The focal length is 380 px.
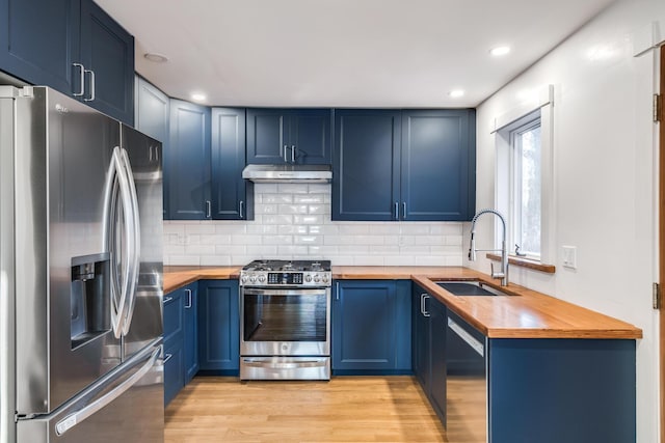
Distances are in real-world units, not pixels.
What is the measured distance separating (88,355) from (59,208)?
0.55 meters

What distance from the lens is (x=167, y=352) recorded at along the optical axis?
256 cm

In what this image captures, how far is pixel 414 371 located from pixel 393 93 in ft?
7.42

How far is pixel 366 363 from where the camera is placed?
3.16 meters

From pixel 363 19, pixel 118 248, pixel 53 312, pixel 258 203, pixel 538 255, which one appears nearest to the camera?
pixel 53 312

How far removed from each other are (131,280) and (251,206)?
6.62ft

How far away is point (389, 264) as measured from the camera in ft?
12.2

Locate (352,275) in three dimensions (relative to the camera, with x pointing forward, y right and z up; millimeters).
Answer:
(3123, 166, -442)

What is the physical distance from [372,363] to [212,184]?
207 cm

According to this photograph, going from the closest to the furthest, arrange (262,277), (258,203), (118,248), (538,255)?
1. (118,248)
2. (538,255)
3. (262,277)
4. (258,203)

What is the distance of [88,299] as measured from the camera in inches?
57.0

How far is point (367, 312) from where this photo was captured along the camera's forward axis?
124 inches

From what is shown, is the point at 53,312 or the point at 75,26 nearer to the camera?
the point at 53,312

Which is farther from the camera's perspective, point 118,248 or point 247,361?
point 247,361

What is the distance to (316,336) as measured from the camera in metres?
3.13

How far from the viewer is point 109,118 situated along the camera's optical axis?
1505mm

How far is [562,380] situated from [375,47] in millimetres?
1896

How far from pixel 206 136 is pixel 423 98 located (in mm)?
1902

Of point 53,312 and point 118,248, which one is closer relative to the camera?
point 53,312

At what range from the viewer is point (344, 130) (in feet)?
11.2

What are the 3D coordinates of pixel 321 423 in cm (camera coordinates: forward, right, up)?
(249, -7, -132)

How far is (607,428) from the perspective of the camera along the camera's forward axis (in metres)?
1.54

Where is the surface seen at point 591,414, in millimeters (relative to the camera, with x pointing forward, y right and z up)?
(1544, 1049, -782)
